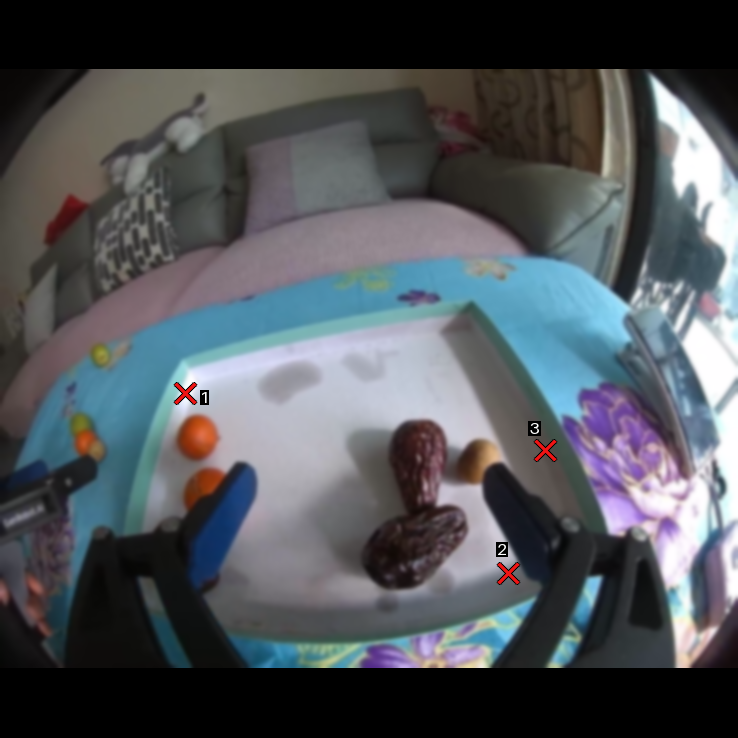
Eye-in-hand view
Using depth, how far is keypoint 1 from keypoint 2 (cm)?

Looks like 30.0 cm.

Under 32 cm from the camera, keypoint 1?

yes

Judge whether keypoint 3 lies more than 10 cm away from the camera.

yes

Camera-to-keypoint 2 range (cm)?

11.7 cm or so.

